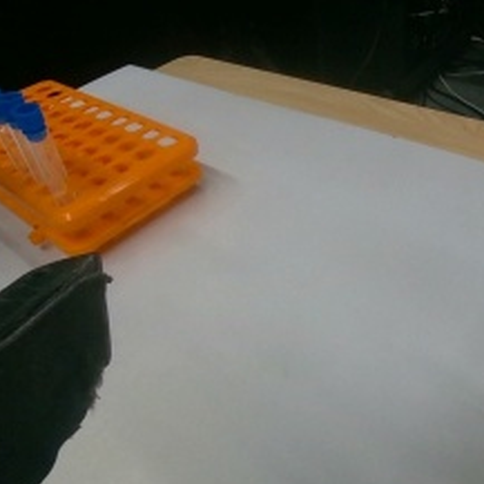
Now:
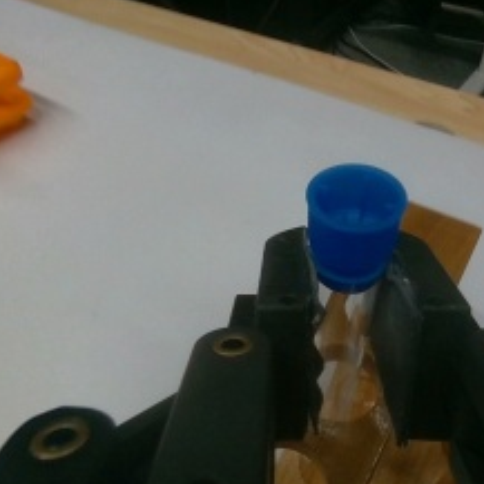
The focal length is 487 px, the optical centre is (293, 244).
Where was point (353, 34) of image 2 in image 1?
[443, 82]
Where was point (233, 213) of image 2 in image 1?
[398, 276]
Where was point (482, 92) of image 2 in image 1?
out of view
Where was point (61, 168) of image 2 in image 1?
[231, 231]
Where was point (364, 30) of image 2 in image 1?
[454, 77]
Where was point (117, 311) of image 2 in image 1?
[305, 369]
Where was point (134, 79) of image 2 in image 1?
[283, 146]
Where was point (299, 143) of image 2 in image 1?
[451, 207]
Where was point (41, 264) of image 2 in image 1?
[228, 322]
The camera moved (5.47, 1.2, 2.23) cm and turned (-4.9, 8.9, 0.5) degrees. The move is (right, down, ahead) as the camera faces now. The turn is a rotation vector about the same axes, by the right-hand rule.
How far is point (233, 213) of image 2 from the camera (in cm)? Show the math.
Match in image 1: (398, 276)
Lens distortion: small
With the camera's turn undone = (398, 276) rotated by (4.9, -8.9, -0.5) degrees = (321, 233)
Shift in x = 321 - 233 = 88 px
Pixels from centre = 321 - 293 = 28 px
Depth = (focal length * move right - pixels from centre * move ahead) / shift = (487 * 5.47 - 28 * 2.23) / 88 = (2663.89 - 62.44) / 88 = 2601.45 / 88 = 29.6 cm
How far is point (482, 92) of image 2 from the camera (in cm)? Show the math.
Match in image 1: out of view, so can't triangulate
Estimated depth ≈ 155.7 cm
